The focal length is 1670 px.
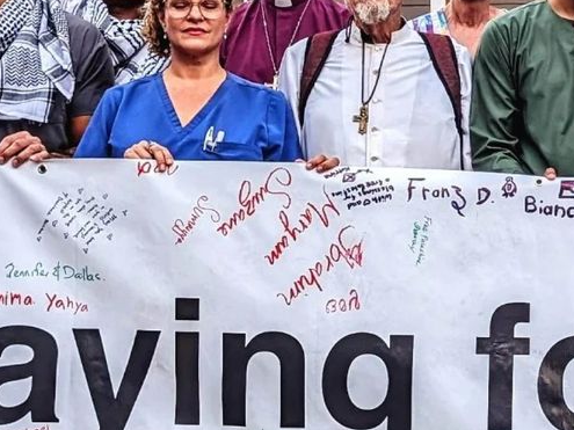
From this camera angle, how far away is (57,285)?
16.1 ft

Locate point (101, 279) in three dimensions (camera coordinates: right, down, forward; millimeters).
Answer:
(-533, 188, 4889)

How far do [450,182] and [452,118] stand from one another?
0.47 meters

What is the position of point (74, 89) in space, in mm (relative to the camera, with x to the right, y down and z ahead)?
(-668, -396, 5362)

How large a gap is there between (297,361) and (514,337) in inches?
24.6

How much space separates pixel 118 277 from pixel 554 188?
1.29m

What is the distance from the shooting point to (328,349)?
4.79 meters

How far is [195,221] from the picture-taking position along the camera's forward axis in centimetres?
490

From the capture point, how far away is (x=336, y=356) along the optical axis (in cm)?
479

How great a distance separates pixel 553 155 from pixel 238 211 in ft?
3.14

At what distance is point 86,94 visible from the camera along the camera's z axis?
5387 mm

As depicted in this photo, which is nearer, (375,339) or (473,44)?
(375,339)

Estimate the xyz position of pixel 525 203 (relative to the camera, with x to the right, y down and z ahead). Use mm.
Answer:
(694, -34, 4829)

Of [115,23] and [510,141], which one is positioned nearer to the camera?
[510,141]

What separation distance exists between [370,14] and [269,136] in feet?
2.06

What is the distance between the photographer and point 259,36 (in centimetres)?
611

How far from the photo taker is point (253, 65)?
6.02m

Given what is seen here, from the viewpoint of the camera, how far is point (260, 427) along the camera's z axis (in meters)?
4.76

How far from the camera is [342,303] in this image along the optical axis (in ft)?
15.8

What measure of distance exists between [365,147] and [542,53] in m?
0.64

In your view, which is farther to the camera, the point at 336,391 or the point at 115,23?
the point at 115,23
